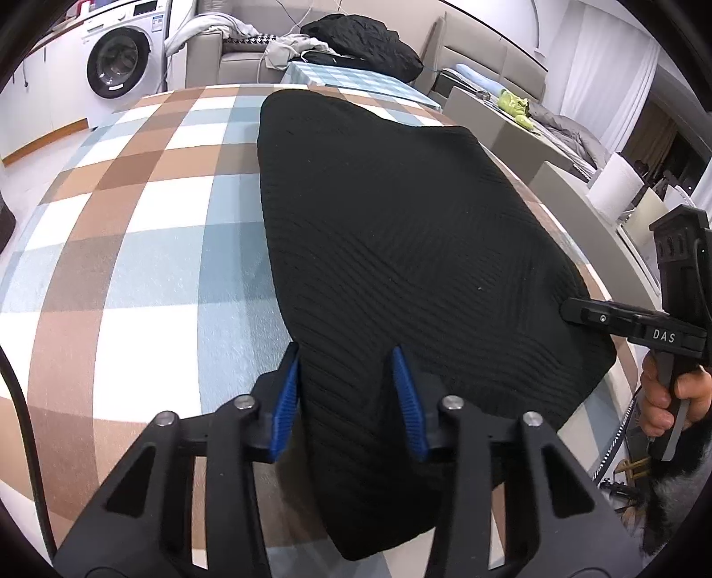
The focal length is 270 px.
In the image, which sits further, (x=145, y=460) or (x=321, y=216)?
(x=321, y=216)

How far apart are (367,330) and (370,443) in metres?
0.06

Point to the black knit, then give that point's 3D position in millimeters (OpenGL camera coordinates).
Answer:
(401, 230), at (40, 39, -195)

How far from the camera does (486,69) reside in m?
2.09

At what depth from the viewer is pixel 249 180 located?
0.24 meters

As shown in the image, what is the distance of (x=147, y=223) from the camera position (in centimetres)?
17.9

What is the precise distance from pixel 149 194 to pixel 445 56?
2965mm

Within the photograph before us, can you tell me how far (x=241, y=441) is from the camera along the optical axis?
6.1 cm

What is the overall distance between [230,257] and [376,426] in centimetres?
14.4

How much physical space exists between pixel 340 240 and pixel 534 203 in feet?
1.41

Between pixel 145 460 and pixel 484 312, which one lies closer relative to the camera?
pixel 145 460

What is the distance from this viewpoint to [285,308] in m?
0.14

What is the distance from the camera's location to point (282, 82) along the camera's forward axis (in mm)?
1284

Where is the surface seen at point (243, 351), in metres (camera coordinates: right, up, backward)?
(-0.058, -0.038, -0.145)

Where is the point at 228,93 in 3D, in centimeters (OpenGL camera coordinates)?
(-22.0, 35.7, -39.0)

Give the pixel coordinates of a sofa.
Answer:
(230,58)

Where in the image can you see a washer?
(119, 54)

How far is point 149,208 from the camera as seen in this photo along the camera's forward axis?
18.9 cm

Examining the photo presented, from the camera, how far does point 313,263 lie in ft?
0.52

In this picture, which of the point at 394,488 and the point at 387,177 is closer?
the point at 394,488
